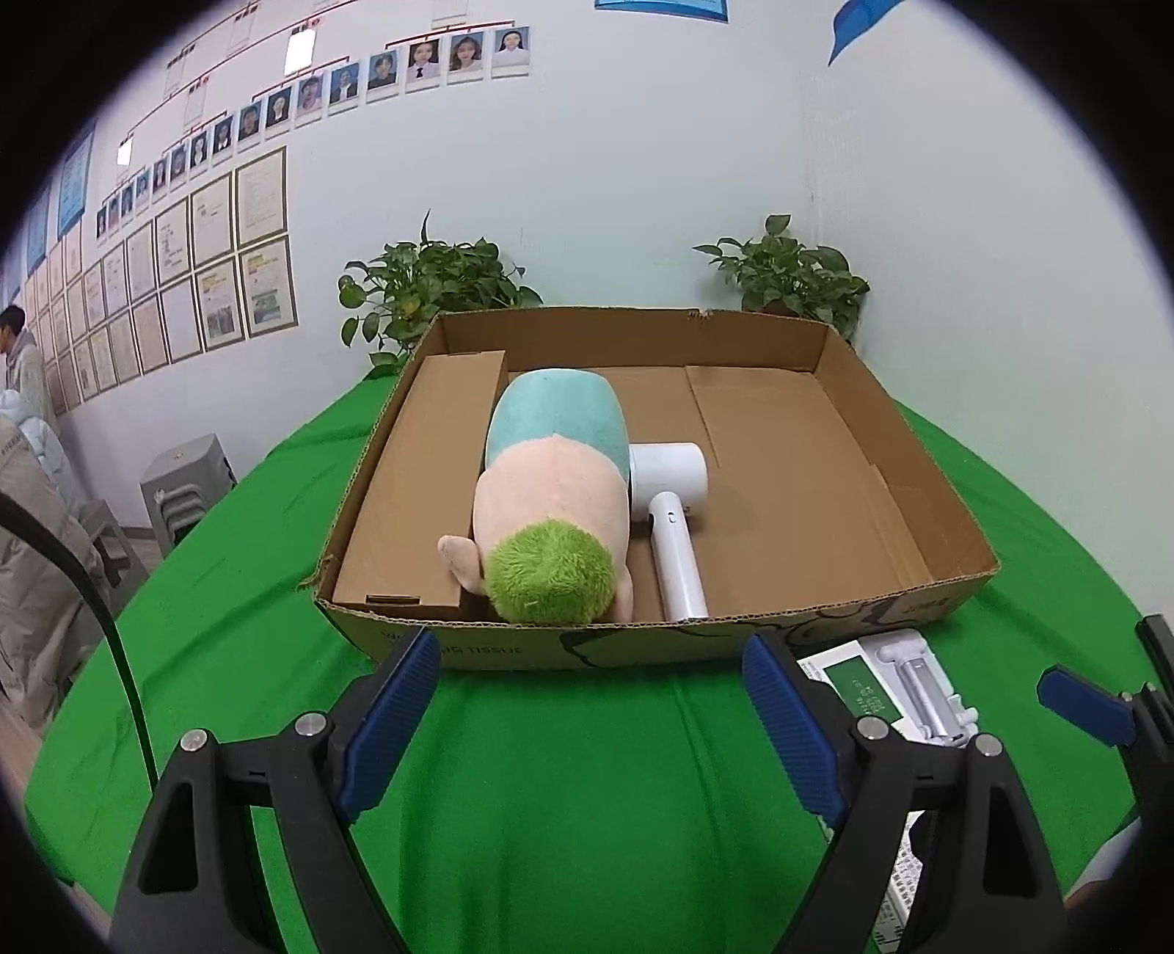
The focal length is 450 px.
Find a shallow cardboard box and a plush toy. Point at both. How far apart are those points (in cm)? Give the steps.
Shallow cardboard box: pixel (829, 531), depth ≈ 33.4 cm
Plush toy: pixel (548, 548), depth ≈ 20.9 cm
Offset in the image plane ≈ 21.7 cm
Depth offset = 33.4 − 20.9 = 12.5 cm
Total distance = √(offset in the image plane² + depth offset²) = √(21.7² + 12.5²) = 25.0 cm
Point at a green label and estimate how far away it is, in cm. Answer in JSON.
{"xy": [853, 680], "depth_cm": 22.9}
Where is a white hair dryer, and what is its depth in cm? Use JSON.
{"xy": [670, 478], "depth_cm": 30.8}
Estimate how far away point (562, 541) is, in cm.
21.0
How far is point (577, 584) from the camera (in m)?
0.206
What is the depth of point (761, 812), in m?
0.179
